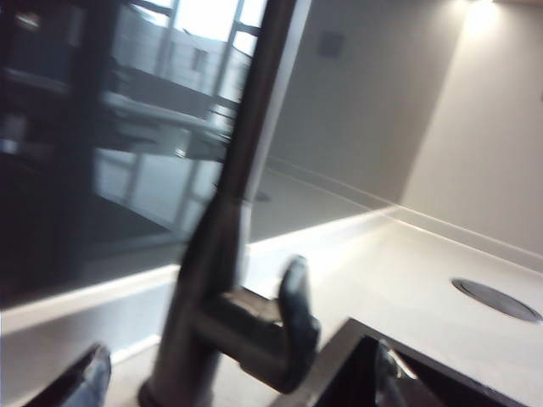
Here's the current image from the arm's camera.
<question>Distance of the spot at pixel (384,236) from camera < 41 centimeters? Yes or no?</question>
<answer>No</answer>
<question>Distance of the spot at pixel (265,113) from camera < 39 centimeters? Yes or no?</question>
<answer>Yes</answer>
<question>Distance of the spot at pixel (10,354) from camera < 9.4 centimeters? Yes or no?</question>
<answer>No</answer>
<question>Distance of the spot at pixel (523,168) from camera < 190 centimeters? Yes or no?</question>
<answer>Yes</answer>
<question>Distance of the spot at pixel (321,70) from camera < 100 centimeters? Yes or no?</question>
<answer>Yes</answer>
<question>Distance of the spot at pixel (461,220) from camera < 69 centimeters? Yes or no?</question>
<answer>No</answer>
